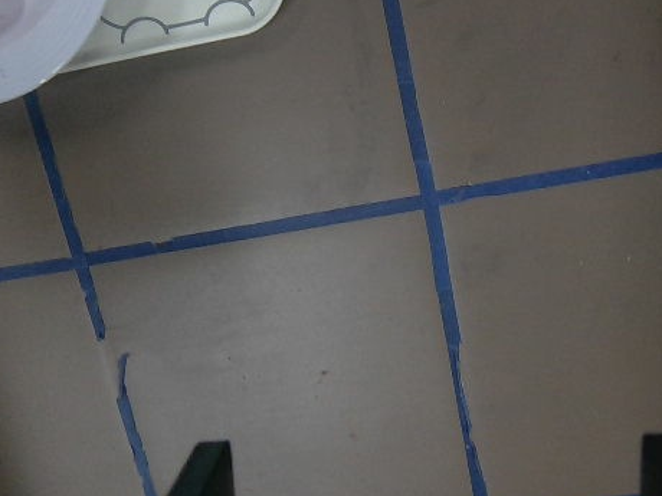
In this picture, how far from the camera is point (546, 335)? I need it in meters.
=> Approx. 0.438 m.
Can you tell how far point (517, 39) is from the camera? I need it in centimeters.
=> Approx. 38.6 cm.
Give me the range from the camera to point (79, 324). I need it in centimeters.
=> Approx. 49.0 cm.
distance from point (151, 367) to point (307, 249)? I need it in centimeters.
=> Approx. 14.5 cm.
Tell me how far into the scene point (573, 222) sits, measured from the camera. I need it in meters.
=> Approx. 0.413 m.
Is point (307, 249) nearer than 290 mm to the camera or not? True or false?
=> False.
